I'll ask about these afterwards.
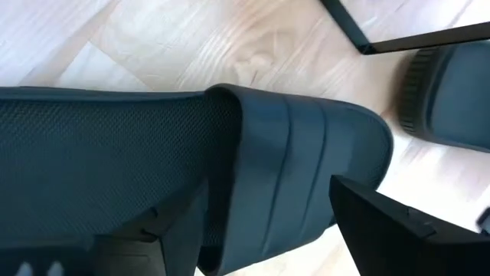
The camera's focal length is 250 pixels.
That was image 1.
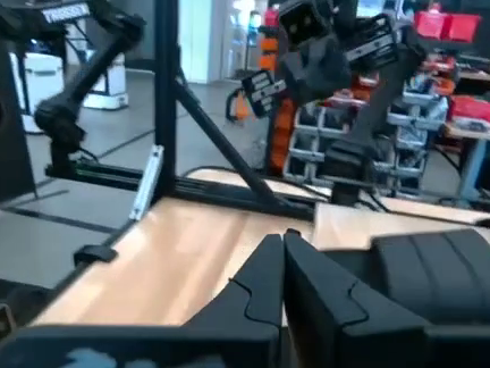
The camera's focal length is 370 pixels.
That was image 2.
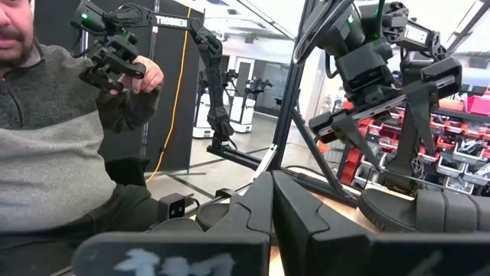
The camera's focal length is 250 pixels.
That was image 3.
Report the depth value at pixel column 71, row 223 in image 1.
131 mm
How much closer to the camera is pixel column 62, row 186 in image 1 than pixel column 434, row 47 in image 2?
1683 mm
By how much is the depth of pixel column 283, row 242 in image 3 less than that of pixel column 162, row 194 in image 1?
60 mm
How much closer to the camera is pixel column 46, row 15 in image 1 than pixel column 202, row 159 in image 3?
2838 mm
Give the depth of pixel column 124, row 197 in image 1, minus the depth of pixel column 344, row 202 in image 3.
-542 mm
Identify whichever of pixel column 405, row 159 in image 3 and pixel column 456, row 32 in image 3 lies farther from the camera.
pixel column 456, row 32 in image 3
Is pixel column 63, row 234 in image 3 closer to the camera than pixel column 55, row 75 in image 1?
no
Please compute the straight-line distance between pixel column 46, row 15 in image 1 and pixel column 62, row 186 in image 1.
85 mm
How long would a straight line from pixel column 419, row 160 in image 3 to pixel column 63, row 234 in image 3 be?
909 mm
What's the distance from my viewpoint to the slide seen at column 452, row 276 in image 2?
214 mm
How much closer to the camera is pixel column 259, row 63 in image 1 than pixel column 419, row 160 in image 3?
434 mm
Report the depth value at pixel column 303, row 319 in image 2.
80 mm
